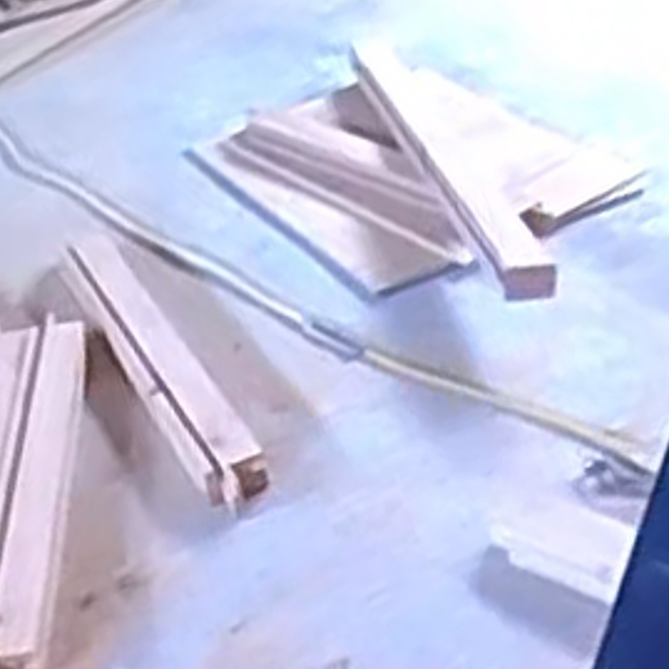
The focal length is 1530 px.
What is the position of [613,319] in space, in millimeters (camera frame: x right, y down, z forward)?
(287, -16, 1586)

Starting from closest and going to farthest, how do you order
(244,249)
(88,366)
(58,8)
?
(88,366)
(244,249)
(58,8)

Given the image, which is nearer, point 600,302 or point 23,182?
point 600,302

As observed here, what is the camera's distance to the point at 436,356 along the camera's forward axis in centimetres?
155.4

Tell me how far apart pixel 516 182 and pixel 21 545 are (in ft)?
2.448

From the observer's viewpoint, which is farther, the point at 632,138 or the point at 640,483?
the point at 632,138

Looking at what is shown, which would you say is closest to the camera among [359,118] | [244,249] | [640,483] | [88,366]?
[640,483]

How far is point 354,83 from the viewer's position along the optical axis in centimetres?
203.6

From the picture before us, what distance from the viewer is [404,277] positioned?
167.3 centimetres

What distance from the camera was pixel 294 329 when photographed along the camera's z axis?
1591mm

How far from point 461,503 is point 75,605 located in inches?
13.74

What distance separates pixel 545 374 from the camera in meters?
1.529

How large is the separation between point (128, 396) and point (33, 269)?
0.261 m

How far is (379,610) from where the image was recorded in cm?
127.8

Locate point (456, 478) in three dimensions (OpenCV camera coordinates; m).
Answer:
(0.111, 0.130, 1.408)

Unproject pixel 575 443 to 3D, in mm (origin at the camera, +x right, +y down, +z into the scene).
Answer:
(222, 100, 1424)

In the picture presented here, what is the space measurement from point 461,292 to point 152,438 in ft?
1.240

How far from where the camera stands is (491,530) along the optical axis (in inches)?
53.04

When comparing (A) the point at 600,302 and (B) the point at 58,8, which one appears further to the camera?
(B) the point at 58,8

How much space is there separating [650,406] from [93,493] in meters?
0.532

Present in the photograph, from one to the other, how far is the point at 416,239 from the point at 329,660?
1.973 feet

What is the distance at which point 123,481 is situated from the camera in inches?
55.71

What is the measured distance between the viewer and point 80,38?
7.570 ft
